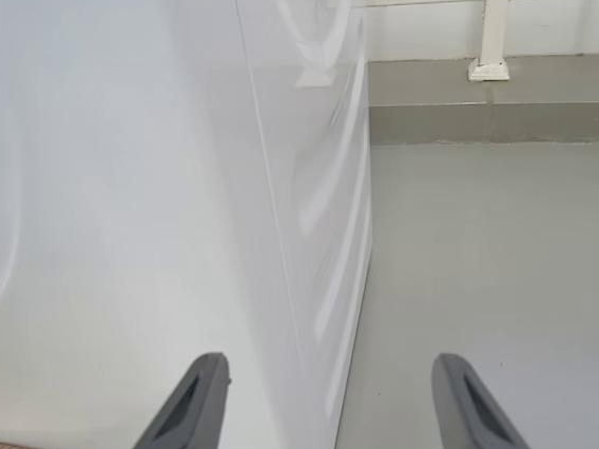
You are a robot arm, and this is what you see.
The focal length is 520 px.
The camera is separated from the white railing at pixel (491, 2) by 34.3 inches.
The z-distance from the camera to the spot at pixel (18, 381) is 11.6 inches.
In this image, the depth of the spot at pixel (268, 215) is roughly 9.4 inches.
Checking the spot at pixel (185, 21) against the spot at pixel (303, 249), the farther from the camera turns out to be the spot at pixel (303, 249).
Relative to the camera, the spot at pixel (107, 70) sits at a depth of 6.5 inches.
